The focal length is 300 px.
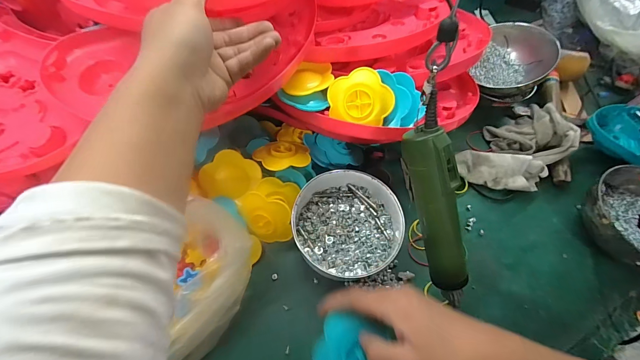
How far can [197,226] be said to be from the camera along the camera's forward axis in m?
0.33

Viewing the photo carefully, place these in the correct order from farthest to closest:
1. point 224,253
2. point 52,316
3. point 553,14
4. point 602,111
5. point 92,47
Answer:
point 553,14 → point 602,111 → point 92,47 → point 224,253 → point 52,316

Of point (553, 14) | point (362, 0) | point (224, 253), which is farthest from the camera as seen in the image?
point (553, 14)

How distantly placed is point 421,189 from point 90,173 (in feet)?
0.91

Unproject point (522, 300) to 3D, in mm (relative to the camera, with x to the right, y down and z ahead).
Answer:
(265, 158, 388)

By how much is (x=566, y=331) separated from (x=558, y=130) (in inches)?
11.30

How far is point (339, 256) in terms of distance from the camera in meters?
0.39

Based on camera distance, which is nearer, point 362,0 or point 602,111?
point 362,0

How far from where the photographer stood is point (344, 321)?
28.3 cm

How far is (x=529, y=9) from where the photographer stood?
2.231ft

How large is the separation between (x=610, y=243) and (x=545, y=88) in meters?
0.28

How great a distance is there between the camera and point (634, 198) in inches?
16.97

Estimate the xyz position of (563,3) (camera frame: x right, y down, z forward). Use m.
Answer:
(0.506, -0.366, 0.615)

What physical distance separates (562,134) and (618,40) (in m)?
0.24

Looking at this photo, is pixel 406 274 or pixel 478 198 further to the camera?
pixel 478 198

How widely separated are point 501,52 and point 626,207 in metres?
0.31

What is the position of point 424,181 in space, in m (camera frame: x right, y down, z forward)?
(0.107, 0.001, 0.304)

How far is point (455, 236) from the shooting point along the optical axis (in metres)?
0.32

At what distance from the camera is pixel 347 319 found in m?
0.28

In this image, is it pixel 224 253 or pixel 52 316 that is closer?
pixel 52 316

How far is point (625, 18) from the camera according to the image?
52.1cm

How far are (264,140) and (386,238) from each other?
231 millimetres

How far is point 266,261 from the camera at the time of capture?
406 mm
